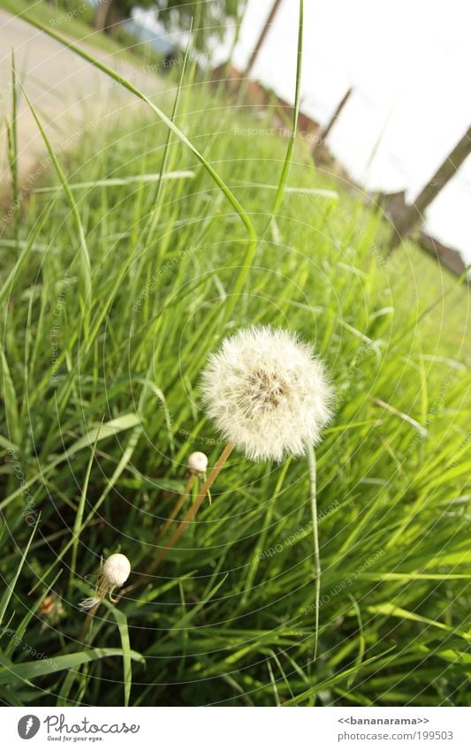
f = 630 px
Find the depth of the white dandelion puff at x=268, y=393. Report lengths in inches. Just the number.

10

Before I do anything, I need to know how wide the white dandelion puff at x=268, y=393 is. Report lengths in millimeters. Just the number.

48

